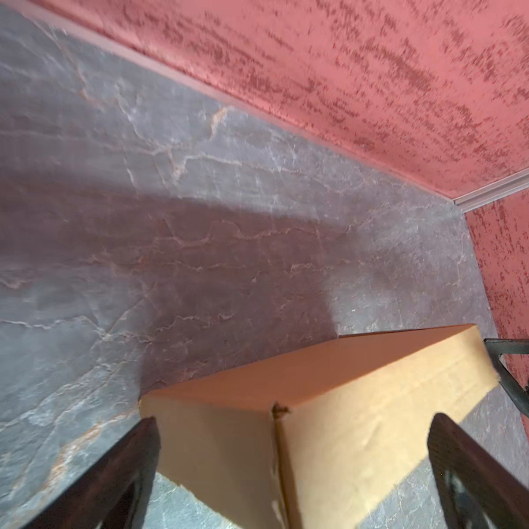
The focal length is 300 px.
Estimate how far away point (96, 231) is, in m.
0.200
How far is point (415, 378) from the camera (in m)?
0.149
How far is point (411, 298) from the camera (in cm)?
46.5
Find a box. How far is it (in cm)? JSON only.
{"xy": [295, 436], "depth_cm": 9.7}
